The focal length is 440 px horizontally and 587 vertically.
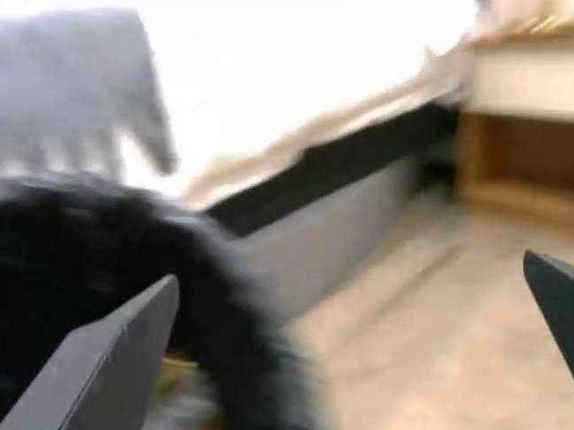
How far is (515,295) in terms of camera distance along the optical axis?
1.015 meters

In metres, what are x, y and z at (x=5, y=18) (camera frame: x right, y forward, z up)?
(-0.363, 0.590, 0.191)

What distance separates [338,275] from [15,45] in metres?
0.794

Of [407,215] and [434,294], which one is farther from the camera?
[407,215]

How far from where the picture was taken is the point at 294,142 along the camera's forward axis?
0.924 m

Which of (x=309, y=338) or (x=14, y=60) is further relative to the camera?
(x=309, y=338)

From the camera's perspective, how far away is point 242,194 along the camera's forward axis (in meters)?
0.900

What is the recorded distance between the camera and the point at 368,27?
1063 mm

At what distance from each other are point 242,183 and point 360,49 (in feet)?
1.289

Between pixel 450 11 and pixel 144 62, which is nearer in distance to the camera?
pixel 144 62

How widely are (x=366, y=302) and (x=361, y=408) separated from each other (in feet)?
1.045

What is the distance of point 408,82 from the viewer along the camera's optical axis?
3.804 ft

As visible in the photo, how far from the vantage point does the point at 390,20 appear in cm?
112.1

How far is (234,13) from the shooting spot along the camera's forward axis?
0.817m

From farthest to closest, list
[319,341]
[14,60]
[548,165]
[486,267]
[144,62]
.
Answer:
[548,165]
[486,267]
[319,341]
[144,62]
[14,60]

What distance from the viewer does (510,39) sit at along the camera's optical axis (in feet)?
4.004

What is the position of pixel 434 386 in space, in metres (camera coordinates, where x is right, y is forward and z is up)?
(0.278, 0.796, -0.243)

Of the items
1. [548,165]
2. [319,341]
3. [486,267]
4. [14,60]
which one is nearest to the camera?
[14,60]

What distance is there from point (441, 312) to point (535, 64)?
62.6 centimetres

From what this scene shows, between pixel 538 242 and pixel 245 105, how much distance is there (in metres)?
0.925

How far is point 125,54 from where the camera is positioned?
68.2 centimetres

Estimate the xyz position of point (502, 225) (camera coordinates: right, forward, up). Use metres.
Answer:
(0.696, 1.355, -0.025)

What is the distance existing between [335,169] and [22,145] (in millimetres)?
692
